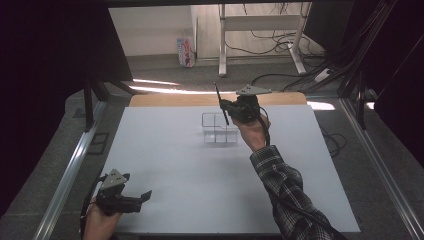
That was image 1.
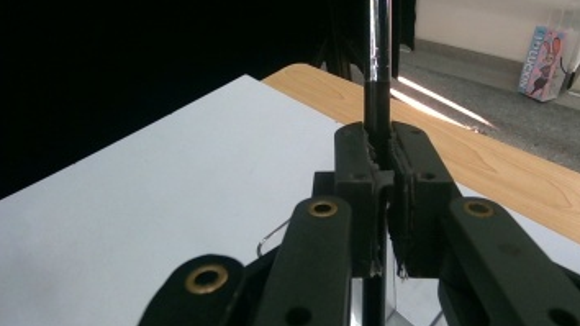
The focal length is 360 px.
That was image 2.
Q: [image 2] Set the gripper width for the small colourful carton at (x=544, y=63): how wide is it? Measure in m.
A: The span of the small colourful carton at (x=544, y=63) from edge to edge is 0.16 m.
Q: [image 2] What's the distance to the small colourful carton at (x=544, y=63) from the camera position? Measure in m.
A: The camera is separated from the small colourful carton at (x=544, y=63) by 1.36 m.
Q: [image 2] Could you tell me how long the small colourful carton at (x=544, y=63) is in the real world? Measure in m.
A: The actual length of the small colourful carton at (x=544, y=63) is close to 0.28 m.
